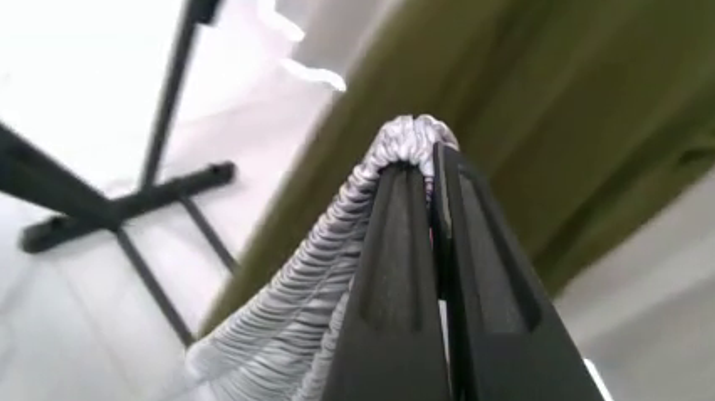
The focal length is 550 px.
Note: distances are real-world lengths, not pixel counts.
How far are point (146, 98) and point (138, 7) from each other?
0.999ft

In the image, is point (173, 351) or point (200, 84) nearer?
point (173, 351)

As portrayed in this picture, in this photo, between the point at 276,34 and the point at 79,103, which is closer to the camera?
the point at 79,103

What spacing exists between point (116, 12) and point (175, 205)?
56.2cm

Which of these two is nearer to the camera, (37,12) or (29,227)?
(29,227)

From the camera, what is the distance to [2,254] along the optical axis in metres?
0.900

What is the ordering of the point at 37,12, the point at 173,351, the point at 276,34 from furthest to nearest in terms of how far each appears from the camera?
the point at 276,34
the point at 37,12
the point at 173,351

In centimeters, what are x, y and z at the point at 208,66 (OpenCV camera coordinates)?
(-35.7, -32.6, 132.7)

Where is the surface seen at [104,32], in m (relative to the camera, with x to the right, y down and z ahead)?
(-0.573, -0.383, 1.250)

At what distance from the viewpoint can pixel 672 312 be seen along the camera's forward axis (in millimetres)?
1061

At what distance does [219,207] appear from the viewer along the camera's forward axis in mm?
1114

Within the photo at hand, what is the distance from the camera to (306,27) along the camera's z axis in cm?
141.7

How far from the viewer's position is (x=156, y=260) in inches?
39.12

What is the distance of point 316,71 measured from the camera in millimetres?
1462

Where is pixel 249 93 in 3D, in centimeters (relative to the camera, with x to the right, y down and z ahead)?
(-26.0, -26.3, 133.4)

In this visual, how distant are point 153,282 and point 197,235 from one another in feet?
0.412

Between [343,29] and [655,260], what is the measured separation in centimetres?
88.9

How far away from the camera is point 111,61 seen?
1.212 meters

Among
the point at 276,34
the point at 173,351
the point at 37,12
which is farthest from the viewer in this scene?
the point at 276,34

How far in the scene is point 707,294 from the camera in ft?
3.281

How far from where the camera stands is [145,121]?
1160mm

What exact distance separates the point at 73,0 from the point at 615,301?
1.384 meters

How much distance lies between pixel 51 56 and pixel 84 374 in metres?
0.680
